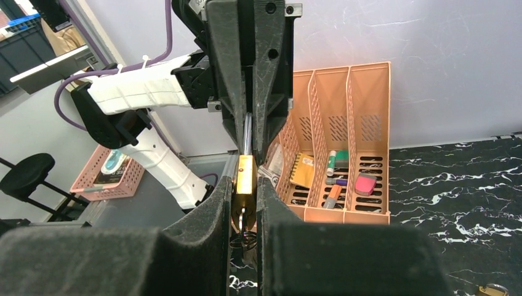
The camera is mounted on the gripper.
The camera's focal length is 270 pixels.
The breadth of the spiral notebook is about 2.2 inches.
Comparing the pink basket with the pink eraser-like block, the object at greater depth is the pink basket.
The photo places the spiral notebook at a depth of 27.8 inches.
